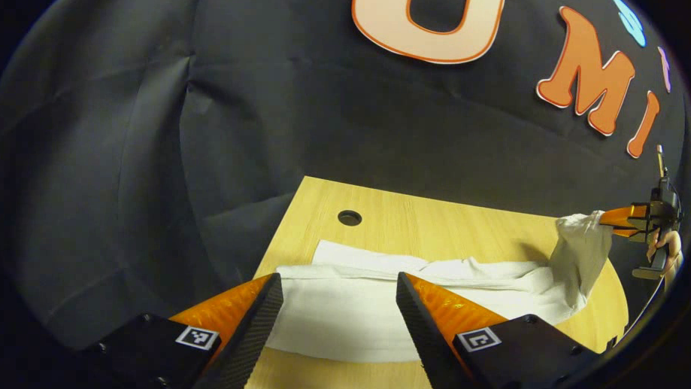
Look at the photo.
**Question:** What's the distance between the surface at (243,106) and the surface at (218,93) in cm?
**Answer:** Around 6.6 cm.

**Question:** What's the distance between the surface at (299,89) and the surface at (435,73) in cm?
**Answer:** Around 26.2 cm.

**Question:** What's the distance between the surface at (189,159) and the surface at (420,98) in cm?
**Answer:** Around 55.1 cm.

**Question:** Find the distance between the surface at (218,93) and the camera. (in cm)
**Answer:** Around 41.3 cm.

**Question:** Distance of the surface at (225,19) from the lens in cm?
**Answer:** Around 29.8 cm.

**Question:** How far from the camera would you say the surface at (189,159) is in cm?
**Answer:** Around 50.3 cm.

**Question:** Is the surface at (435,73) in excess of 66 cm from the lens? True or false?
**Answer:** False.

